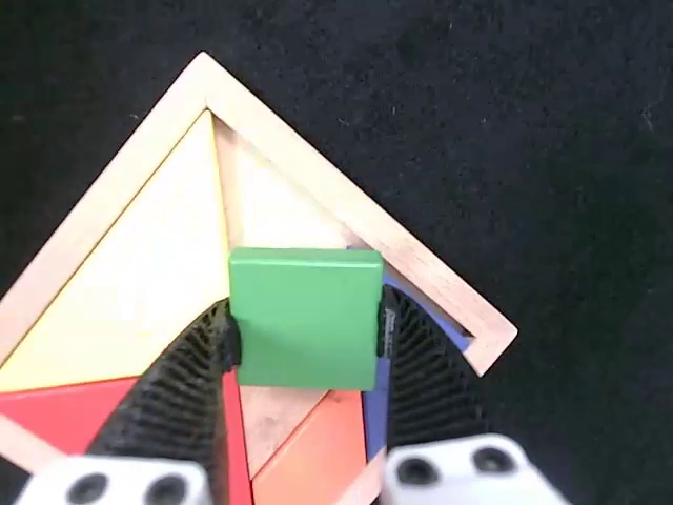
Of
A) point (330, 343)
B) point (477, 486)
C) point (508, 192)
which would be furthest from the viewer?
point (508, 192)

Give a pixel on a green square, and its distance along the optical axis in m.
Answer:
(306, 317), 0.120 m

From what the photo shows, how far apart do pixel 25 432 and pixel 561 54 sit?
192mm

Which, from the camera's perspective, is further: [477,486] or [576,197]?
[576,197]

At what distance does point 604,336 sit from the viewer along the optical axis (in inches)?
6.37

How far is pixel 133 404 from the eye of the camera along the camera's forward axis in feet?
0.294

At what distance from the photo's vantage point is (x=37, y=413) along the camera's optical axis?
0.443 ft

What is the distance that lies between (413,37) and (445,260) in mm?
67

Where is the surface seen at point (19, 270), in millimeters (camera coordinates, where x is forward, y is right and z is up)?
(133, -86, -7)

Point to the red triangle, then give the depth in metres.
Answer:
(100, 404), 0.137 metres

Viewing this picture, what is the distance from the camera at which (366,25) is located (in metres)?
0.136

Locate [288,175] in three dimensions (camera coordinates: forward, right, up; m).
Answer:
(0.136, -0.012, 0.020)

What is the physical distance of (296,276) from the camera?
4.60 inches

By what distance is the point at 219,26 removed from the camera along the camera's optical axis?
13.1 cm

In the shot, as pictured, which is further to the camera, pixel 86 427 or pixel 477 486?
pixel 86 427

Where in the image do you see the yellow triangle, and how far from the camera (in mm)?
(127, 300), 134 mm

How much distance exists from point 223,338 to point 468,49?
4.20 inches

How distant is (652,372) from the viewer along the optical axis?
0.167 meters

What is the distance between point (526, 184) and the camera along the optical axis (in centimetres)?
15.0

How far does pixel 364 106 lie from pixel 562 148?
2.51 inches
